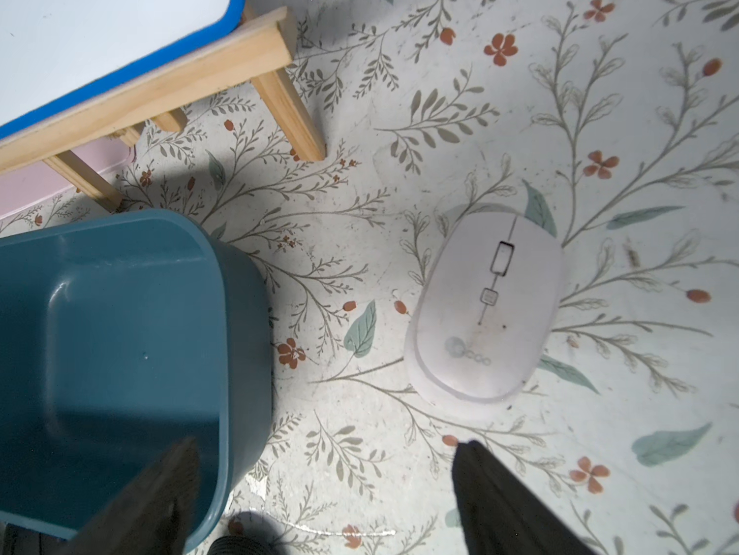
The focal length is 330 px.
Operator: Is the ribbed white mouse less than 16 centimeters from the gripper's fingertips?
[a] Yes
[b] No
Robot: [a] Yes
